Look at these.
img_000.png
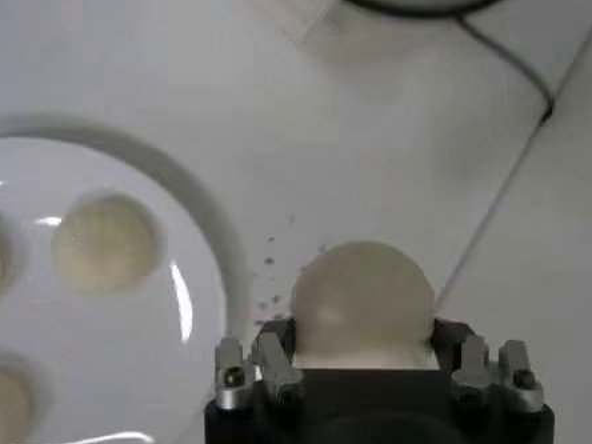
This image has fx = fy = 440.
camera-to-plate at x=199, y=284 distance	44 cm
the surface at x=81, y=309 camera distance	44 cm
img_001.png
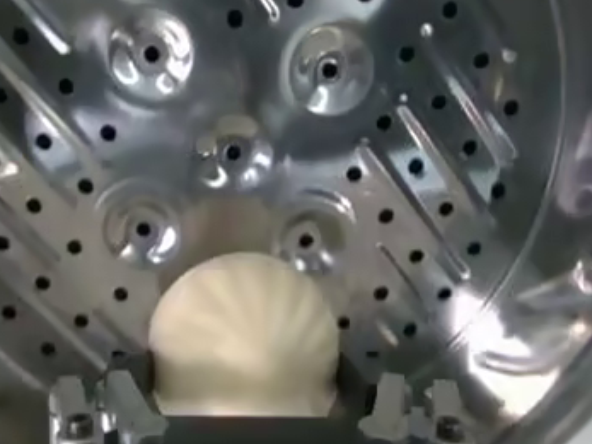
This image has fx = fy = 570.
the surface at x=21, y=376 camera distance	24 cm
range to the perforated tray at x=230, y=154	24 cm
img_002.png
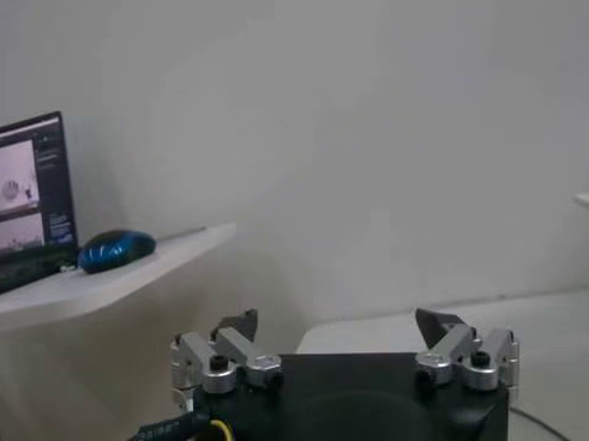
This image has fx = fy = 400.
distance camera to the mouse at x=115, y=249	43 cm
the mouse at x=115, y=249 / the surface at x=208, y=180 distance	33 cm
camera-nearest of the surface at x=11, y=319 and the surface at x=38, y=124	the surface at x=11, y=319
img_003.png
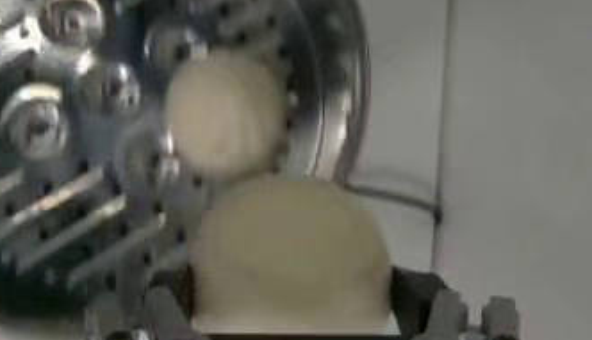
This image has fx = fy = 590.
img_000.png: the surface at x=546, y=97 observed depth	51 cm
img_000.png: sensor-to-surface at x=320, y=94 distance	47 cm
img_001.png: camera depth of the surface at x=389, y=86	24 cm
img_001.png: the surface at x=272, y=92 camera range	23 cm
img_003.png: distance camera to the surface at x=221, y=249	23 cm
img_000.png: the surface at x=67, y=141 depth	43 cm
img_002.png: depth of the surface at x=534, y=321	51 cm
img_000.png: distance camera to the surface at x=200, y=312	45 cm
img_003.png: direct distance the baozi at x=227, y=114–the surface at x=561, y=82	45 cm
